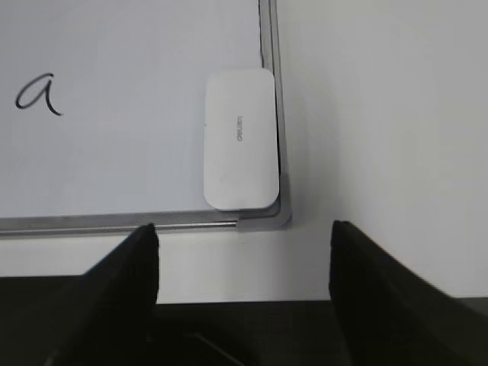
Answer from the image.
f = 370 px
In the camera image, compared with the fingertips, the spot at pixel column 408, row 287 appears lower.
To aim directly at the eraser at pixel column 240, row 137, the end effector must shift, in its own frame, down.
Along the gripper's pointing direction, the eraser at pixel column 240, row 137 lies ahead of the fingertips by 205 millimetres.
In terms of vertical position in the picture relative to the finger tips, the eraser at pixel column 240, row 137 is further up.
